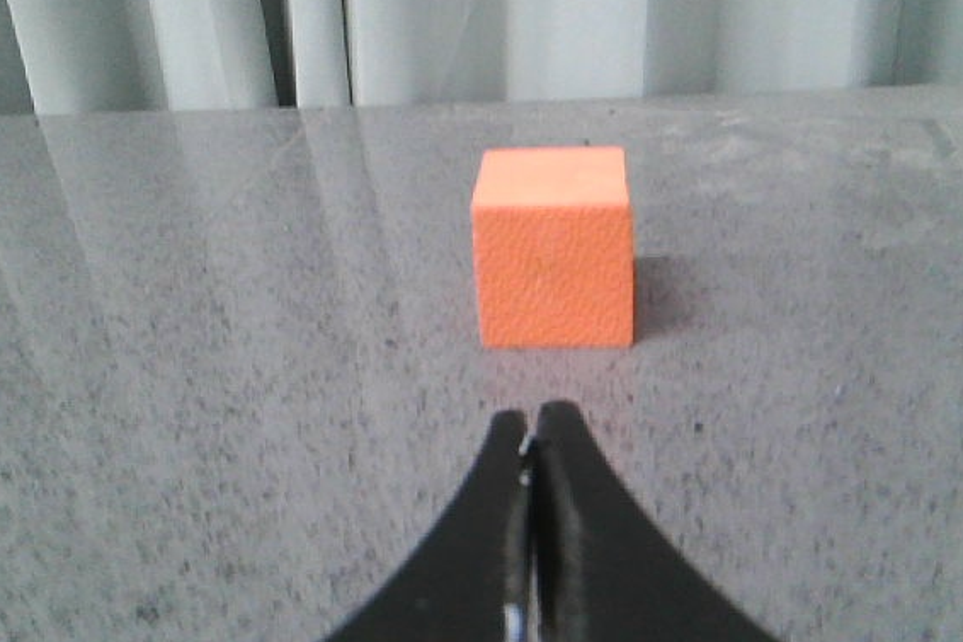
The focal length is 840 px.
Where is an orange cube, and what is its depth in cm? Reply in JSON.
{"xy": [550, 210], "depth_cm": 30.2}
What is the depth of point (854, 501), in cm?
24.5
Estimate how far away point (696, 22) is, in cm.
65.2
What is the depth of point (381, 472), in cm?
26.4
